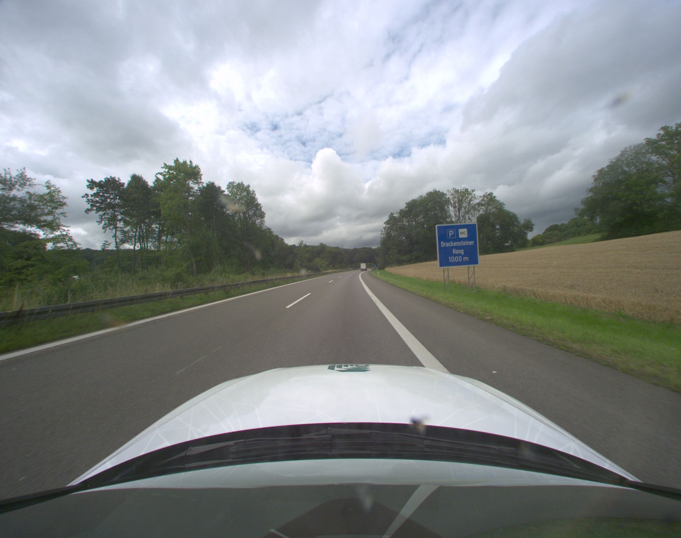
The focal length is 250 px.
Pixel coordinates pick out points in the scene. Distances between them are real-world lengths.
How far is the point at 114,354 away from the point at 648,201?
7775cm

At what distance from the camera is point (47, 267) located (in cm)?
2746

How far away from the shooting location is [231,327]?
6749 mm

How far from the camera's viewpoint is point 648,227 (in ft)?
163

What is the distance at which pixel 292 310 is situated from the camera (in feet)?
31.1

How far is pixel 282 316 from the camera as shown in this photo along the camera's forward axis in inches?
326

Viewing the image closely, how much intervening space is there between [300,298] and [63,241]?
1157 inches

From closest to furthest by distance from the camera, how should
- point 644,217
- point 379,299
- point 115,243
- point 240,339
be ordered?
point 240,339
point 379,299
point 115,243
point 644,217

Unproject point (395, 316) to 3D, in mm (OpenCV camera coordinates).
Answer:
(1562, 1537, 8007)

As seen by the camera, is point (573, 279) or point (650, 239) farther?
point (650, 239)

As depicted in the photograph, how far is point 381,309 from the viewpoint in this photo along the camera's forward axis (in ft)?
31.5

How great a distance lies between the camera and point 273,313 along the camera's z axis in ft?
29.0

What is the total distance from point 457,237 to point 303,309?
1165cm

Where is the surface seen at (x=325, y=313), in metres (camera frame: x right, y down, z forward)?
(-0.69, 1.57, 8.94)

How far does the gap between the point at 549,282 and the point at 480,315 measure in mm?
11436

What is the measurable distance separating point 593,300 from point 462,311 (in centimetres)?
679

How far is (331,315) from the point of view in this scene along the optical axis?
334 inches

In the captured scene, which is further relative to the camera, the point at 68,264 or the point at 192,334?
the point at 68,264

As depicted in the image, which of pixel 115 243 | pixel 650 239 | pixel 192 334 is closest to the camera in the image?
pixel 192 334

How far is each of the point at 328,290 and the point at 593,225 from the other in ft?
233

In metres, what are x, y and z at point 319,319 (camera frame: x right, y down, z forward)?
(-0.79, 1.57, 7.79)

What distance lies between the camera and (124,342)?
217 inches
